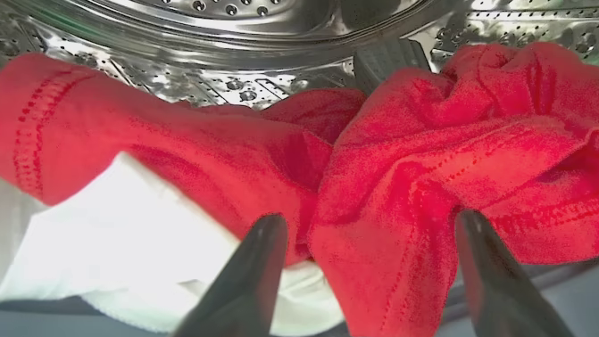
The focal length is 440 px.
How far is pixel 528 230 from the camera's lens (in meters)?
0.113

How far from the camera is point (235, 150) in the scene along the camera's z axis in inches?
4.83

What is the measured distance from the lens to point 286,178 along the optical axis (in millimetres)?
123

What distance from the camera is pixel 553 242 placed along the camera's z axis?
0.369 ft

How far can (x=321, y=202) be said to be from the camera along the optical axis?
0.120m

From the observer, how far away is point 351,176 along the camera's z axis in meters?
0.117
